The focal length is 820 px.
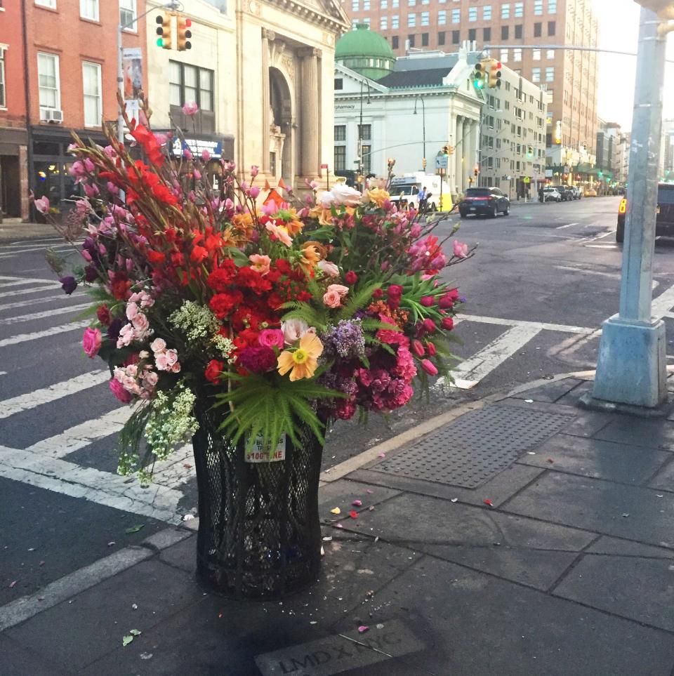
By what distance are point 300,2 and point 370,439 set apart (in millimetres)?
48315

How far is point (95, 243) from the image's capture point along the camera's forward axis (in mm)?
3408

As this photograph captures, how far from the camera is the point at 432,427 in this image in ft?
20.9

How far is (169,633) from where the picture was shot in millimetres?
3354

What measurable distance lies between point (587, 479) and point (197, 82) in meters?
41.0

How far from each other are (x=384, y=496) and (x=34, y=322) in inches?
294

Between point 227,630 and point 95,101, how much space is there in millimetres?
35546

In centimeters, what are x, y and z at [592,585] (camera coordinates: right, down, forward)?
(116, 113, 374)

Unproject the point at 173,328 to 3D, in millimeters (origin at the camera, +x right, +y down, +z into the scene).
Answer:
(-645, -39, 3223)

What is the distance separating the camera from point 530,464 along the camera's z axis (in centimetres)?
542

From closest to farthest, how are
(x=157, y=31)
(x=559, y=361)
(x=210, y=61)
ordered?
(x=559, y=361) < (x=157, y=31) < (x=210, y=61)

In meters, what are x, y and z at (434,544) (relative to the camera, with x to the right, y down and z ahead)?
(0.50, 1.05, 4.18)

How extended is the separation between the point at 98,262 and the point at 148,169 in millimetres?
493

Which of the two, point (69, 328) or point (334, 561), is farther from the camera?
point (69, 328)

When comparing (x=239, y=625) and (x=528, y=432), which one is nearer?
(x=239, y=625)

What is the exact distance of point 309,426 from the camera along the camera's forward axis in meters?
3.32

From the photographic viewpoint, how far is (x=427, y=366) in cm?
359

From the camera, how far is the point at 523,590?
3705 mm

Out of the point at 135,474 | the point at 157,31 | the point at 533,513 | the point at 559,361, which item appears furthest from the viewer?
the point at 157,31

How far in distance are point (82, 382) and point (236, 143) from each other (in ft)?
130

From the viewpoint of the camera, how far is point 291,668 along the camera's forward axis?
10.2ft

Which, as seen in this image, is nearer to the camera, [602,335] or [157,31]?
[602,335]

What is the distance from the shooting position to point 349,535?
4305mm
